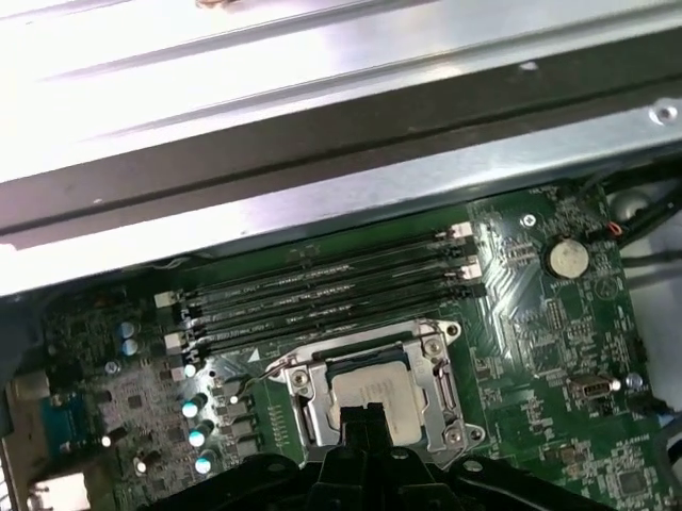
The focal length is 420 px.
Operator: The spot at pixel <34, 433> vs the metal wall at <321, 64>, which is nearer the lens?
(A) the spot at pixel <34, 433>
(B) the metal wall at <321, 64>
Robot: (A) the spot at pixel <34, 433>
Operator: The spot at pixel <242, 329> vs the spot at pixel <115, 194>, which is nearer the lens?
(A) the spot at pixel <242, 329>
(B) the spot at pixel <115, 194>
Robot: (B) the spot at pixel <115, 194>
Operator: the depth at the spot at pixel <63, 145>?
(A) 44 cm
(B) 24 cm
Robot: (B) 24 cm
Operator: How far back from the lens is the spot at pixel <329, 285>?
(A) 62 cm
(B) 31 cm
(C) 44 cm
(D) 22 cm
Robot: (D) 22 cm
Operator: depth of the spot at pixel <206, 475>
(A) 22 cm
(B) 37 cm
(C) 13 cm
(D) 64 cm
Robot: (A) 22 cm
